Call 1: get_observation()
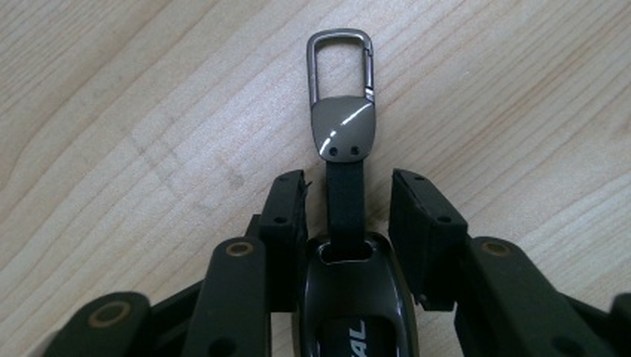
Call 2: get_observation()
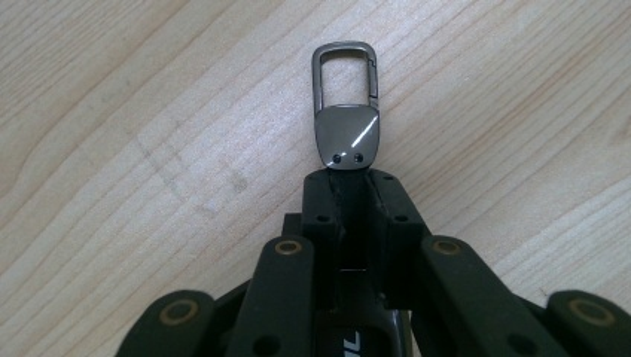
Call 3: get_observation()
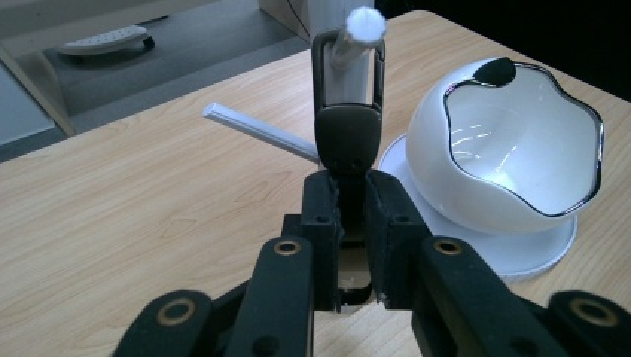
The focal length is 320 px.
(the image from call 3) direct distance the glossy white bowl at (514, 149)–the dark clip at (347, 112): 252 millimetres.
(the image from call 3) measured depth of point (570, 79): 410 millimetres.
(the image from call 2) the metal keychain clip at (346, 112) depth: 90 millimetres.
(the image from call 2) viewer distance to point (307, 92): 113 millimetres.
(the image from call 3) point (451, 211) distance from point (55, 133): 1473 millimetres.
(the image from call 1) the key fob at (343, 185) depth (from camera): 88 millimetres.
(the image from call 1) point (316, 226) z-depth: 118 millimetres.
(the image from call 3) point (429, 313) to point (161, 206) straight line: 282 millimetres.
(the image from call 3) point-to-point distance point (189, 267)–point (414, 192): 200 millimetres.
